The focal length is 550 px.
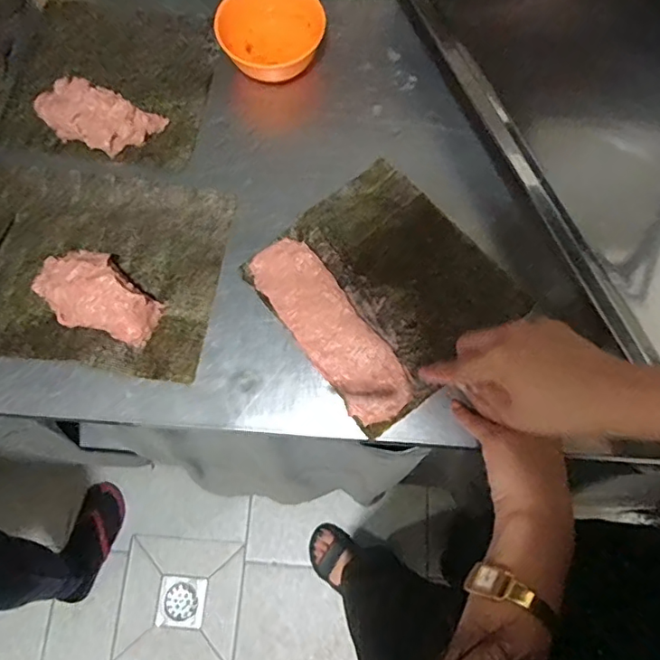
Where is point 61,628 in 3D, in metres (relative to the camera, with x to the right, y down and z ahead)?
(-0.568, 0.633, 1.158)

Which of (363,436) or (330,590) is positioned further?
(330,590)

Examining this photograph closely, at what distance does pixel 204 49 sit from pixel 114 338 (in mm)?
323

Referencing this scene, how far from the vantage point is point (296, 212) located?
1.724ft

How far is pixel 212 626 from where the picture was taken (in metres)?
1.18

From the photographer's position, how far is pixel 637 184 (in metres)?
0.53

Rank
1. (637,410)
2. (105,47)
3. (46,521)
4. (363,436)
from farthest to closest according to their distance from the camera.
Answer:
(46,521), (105,47), (363,436), (637,410)

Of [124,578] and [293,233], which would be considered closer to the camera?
[293,233]

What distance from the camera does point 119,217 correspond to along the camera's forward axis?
0.52 m

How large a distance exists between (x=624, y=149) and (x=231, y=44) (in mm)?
407

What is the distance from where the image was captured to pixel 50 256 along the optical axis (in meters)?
0.49

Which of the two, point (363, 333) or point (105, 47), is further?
point (105, 47)

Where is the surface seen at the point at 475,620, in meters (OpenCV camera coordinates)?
(0.085, 0.170, 0.321)

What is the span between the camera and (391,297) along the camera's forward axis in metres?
0.49

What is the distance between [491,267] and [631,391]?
19.2cm

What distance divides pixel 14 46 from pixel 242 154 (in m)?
0.27

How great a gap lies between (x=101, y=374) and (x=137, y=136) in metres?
0.24

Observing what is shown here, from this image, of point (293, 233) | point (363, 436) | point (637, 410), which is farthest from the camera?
point (293, 233)

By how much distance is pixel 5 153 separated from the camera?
1.786 feet

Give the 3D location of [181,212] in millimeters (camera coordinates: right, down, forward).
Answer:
(-141, -112, 519)

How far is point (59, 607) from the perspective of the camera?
1.16 m

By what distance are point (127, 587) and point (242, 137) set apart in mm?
1041

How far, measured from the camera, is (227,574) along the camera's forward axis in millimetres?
1206
